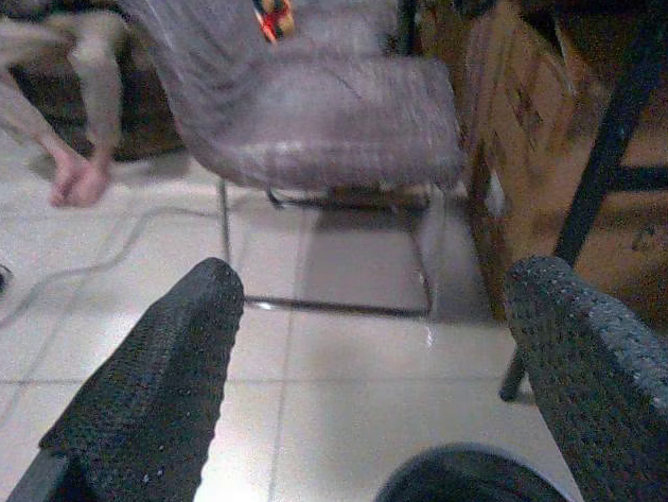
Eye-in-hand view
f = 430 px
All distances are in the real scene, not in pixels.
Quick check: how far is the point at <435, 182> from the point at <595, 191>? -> I'd say 24.9 cm.
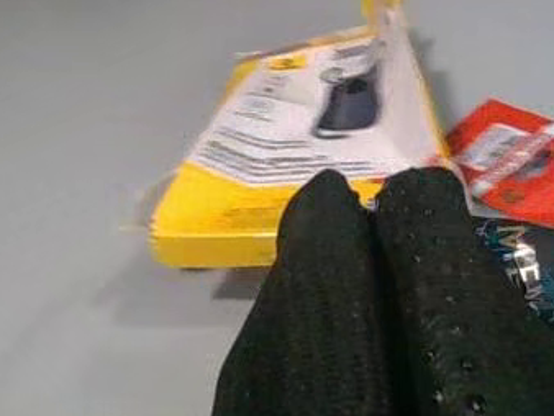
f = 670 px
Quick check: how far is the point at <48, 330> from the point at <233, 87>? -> I'd say 15.2 cm.
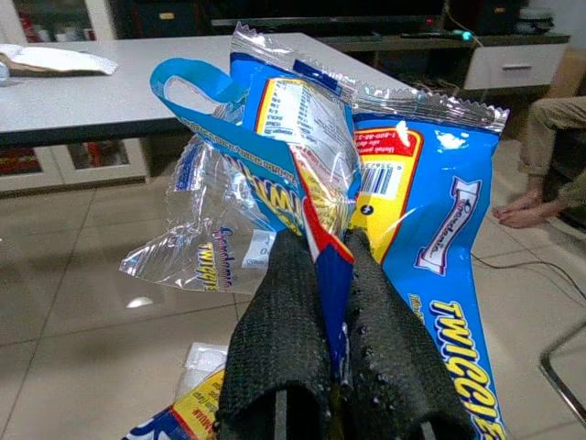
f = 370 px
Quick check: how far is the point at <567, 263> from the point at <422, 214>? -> I'd say 147.2 cm.
